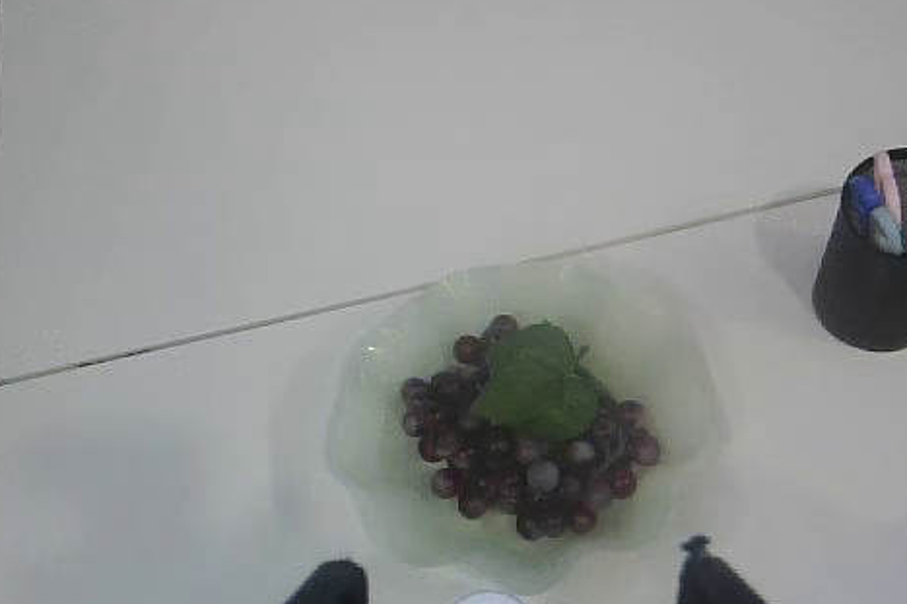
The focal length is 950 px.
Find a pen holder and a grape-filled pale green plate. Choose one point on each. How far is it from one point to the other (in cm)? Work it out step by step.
Pen holder: at (878, 300), depth ~ 57.1 cm
Grape-filled pale green plate: at (645, 358), depth ~ 59.6 cm
Difference in the image plane ~ 13.9 cm
Depth difference = 59.6 - 57.1 = 2.5 cm
Straight-line distance = sqrt(difference in the image plane**2 + depth difference**2) = sqrt(13.9**2 + 2.5**2) = 14.1 cm
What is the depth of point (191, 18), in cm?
84.9
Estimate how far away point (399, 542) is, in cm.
57.5
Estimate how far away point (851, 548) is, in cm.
56.1
